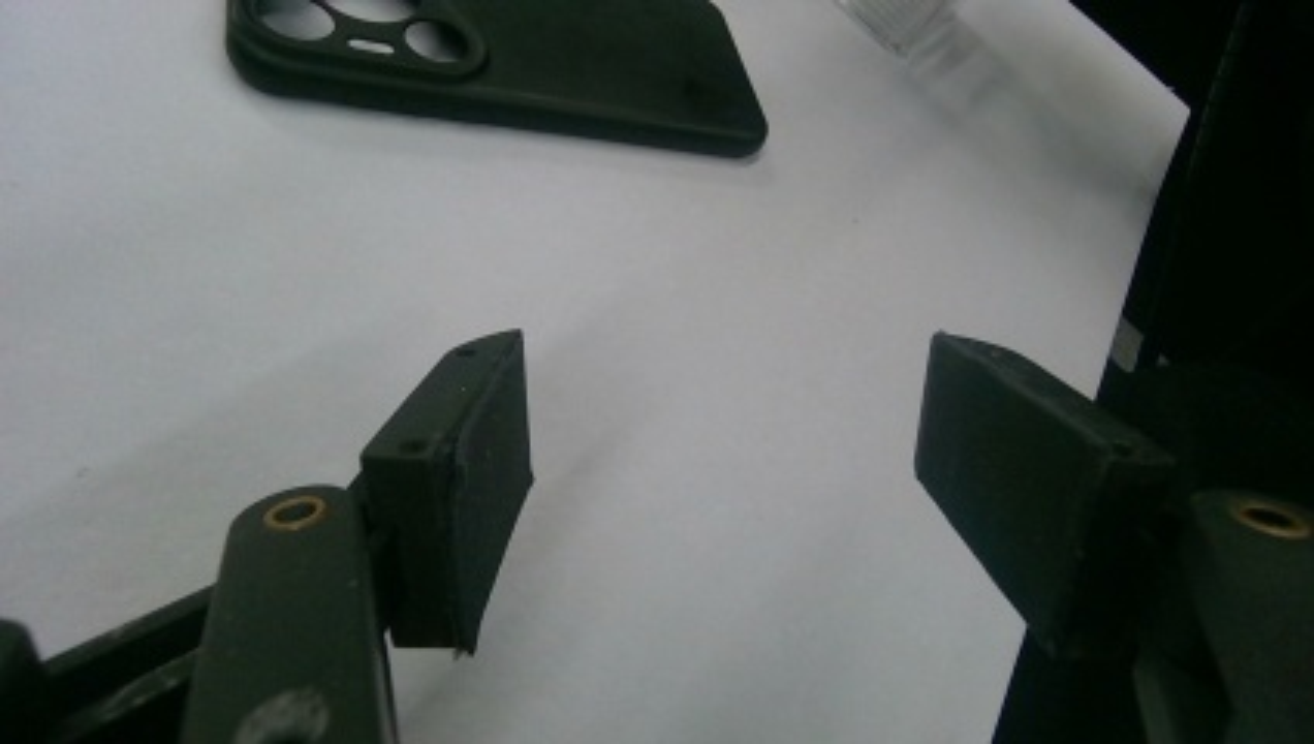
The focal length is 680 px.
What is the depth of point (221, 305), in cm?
14.5
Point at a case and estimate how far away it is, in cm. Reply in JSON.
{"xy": [512, 72], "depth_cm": 19.8}
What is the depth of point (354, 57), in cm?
17.4
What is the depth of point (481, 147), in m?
0.19
